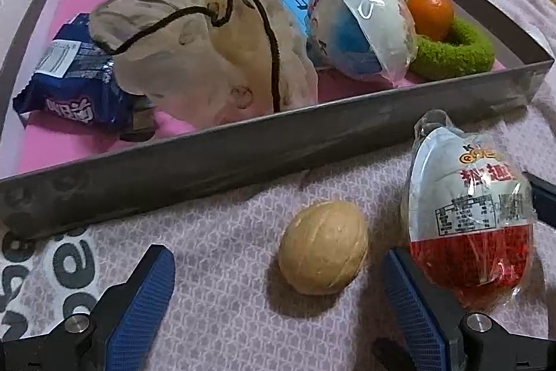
Prompt: Which side of the frame, right or left, is free of the grey box tray located at <147, 176>?
A. right
B. left
Response: A

Prompt: If the camera pans steadily, which direction, right or left, makes the grey box tray located at <147, 176> drop out of view soonest?
A. right
B. left
Response: A

Prompt: Sweeping your eyes across the image from right to left, which do you reach first, the blue packet located at <73, 84> or the tan ball?
A. the blue packet
B. the tan ball
Response: B

Prompt: If a spotlight crossed the photo starting at the left edge, would it light the red snack bag located at <468, 215> after or before lighting the centre?
A. before
B. after
Response: B

Prompt: Does nudging the tan ball on its right side, as the camera sees it, move it farther or closer, relative to the blue packet located at <73, 84>?
A. closer
B. farther
Response: A

